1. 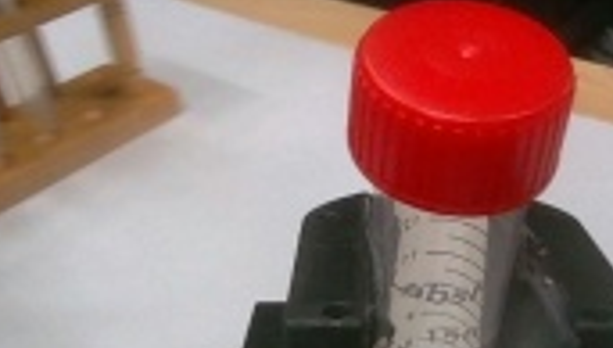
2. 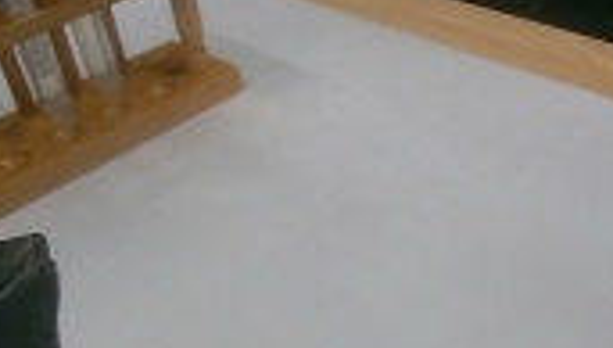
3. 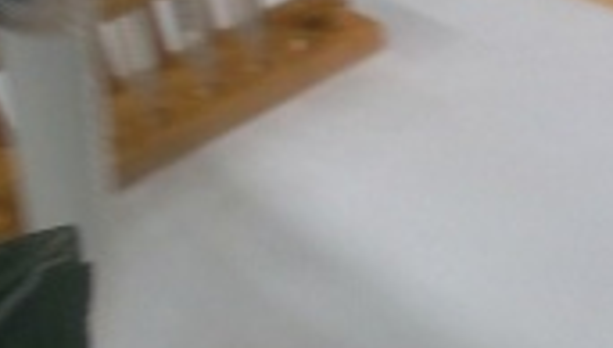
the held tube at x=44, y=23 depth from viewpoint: 12 centimeters
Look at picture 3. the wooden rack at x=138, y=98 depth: 39 centimeters
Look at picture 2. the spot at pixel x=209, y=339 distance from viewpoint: 30 centimeters
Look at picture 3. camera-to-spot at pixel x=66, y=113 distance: 13 centimeters
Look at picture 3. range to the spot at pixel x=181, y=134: 38 centimeters
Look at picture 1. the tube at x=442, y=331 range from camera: 8 centimeters
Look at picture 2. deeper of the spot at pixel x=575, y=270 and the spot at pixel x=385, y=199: the spot at pixel x=385, y=199
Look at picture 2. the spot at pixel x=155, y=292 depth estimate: 33 centimeters
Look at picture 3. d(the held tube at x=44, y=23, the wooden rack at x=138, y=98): 28 centimeters
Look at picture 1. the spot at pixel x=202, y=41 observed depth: 54 centimeters
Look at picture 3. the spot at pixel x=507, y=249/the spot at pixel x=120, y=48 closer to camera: the spot at pixel x=507, y=249
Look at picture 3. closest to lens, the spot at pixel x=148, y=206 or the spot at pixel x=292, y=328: the spot at pixel x=292, y=328
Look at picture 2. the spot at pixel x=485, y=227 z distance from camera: 34 centimeters
